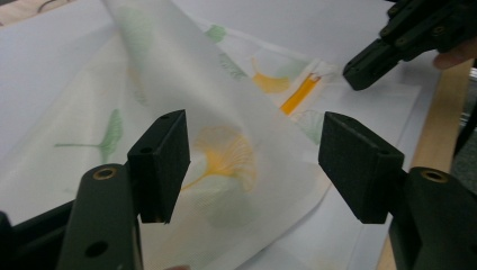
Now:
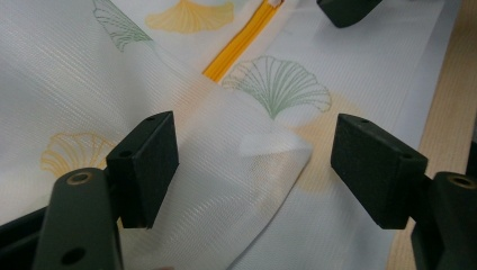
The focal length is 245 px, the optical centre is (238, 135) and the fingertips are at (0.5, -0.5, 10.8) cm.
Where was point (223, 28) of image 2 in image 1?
[282, 92]
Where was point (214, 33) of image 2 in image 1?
[277, 94]
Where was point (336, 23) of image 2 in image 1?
[355, 86]
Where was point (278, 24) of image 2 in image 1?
[317, 92]
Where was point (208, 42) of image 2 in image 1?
[274, 99]
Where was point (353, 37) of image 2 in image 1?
[363, 102]
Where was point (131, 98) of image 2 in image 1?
[241, 119]
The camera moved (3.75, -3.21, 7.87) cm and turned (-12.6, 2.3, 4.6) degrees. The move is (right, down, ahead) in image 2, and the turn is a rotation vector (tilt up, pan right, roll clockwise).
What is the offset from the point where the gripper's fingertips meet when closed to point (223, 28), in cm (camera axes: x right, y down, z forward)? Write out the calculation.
Same point in image 1: (282, 92)
Lens distortion: small
Without the rotation = (282, 92) rotated by (12.6, -2.3, -4.6) degrees = (268, 30)
Parallax in x = 268 − 223 = 45 px
Pixels from centre = 268 − 238 = 30 px
Depth = (focal length × move right − pixels from centre × move ahead) / parallax = (245 × 3.75 − 30 × 7.87) / 45 = (918.75 − 236.1) / 45 = 682.65 / 45 = 15.2 cm
Right of the camera = (x − centre x) × depth / focal length = (223 − 238) × 15.2 / 245 = -0.9 cm
Down from the camera = (y − centre y) × depth / focal length = (28 − 135) × 15.2 / 245 = -6.6 cm
From the fingertips = (right, down, depth) − fingertips = (-0.9, -6.6, 15.2) − (0.5, -0.5, 10.8) = (-1.4, -6.1, 4.4) cm
Between the fingers? no
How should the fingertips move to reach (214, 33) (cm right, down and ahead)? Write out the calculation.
Same point in image 1: (277, 94)
Lens distortion: small
Without the rotation = (277, 94) rotated by (12.6, -2.3, -4.6) degrees = (263, 33)
Parallax in x = 263 − 214 = 49 px
Pixels from centre = 263 − 238 = 25 px
Depth = (focal length × move right − pixels from centre × move ahead) / parallax = (245 × 3.75 − 25 × 7.87) / 49 = (918.75 − 196.75) / 49 = 722 / 49 = 14.7 cm
Right of the camera = (x − centre x) × depth / focal length = (214 − 238) × 14.7 / 245 = -1.4 cm
Down from the camera = (y − centre y) × depth / focal length = (33 − 135) × 14.7 / 245 = -6.1 cm
From the fingertips = (right, down, depth) − fingertips = (-1.4, -6.1, 14.7) − (0.5, -0.5, 10.8) = (-1.9, -5.6, 3.9) cm
Between the fingers? no
